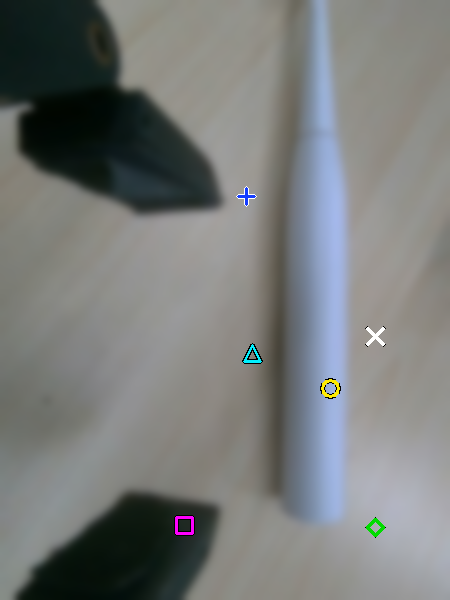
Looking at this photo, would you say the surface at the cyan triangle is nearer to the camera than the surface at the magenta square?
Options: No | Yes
No
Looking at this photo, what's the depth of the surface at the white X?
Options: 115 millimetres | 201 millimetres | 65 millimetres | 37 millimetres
201 millimetres
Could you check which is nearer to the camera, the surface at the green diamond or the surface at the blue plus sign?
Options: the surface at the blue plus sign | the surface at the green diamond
the surface at the blue plus sign
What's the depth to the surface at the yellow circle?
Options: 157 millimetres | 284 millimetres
157 millimetres
